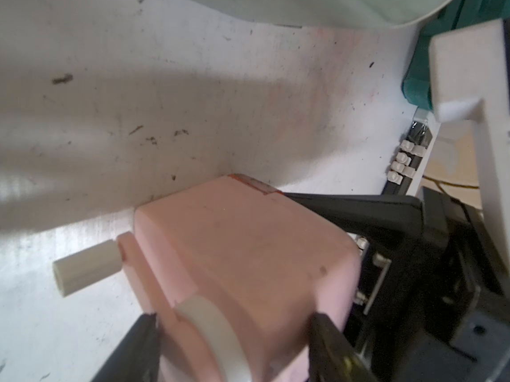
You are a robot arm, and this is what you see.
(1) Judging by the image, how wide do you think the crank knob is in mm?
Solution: approximately 12 millimetres
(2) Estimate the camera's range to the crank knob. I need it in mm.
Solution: approximately 109 millimetres
